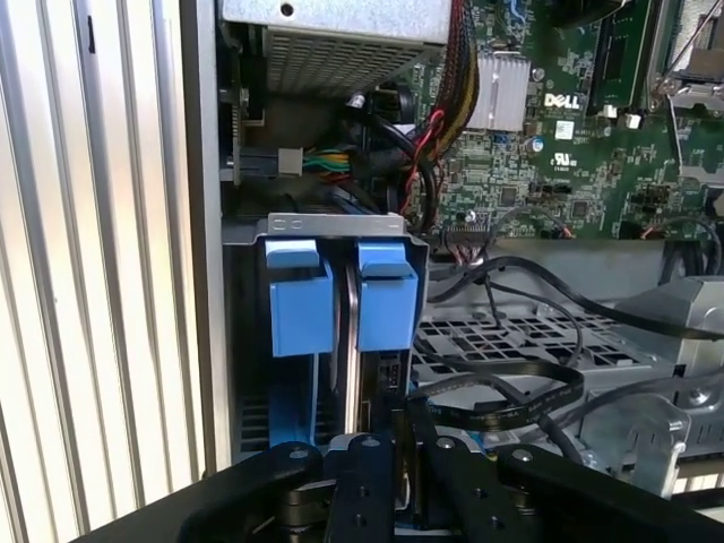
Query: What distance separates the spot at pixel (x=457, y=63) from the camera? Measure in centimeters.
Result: about 20.4 centimeters
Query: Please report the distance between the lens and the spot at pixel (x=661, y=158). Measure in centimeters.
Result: about 32.2 centimeters
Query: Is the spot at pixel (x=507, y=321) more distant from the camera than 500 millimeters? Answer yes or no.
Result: no
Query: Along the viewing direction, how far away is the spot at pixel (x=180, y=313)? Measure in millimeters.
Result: about 296 millimeters
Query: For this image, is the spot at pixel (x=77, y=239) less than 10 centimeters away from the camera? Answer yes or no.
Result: no
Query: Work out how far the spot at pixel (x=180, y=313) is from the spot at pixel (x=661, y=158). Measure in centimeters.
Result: about 35.6 centimeters
